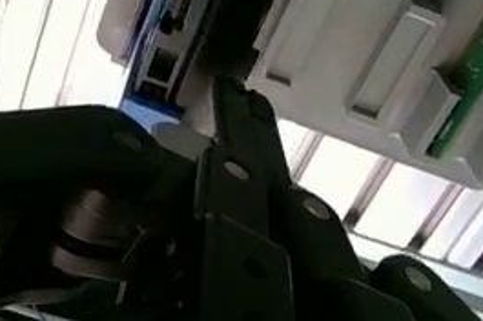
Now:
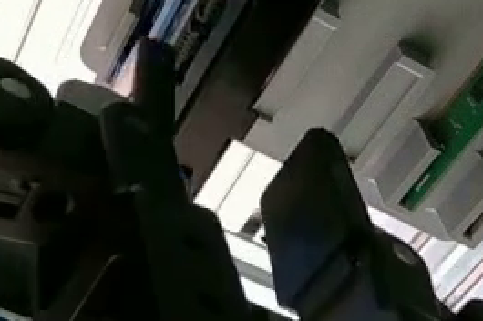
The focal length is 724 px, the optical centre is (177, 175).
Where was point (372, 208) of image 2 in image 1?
[399, 164]
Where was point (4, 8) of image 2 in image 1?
[20, 3]
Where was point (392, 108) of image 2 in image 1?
[408, 59]
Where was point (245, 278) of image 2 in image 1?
hidden
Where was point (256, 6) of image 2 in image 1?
out of view
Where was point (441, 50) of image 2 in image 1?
out of view
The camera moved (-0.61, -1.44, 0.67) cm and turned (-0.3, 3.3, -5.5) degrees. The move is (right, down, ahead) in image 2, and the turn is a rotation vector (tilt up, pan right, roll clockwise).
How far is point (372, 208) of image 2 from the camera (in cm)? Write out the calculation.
Same point in image 1: (399, 164)
Lens distortion: small
With the camera's turn undone = (399, 164) rotated by (0.3, -3.3, 5.5) degrees = (354, 179)
Disparity in y = 179 − 208 = -29 px
Pixels from centre = 179 − 175 = 4 px
Depth = (focal length × move down − pixels from centre × move ahead) / disparity = (724 × (-1.44) − 4 × 0.67) / (-29) = (-1042.56 − 2.68) / (-29) = -1045.24 / (-29) = 36.0 cm
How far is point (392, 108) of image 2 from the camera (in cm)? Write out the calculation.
Same point in image 1: (408, 59)
Lens distortion: small
With the camera's turn undone = (408, 59) rotated by (0.3, -3.3, 5.5) degrees = (373, 77)
Disparity in y = 77 − 108 = -31 px
Pixels from centre = 77 − 175 = -98 px
Depth = (focal length × move down − pixels from centre × move ahead) / disparity = (724 × (-1.44) − (-98) × 0.67) / (-31) = (-1042.56 − (-65.66)) / (-31) = -976.9 / (-31) = 31.5 cm
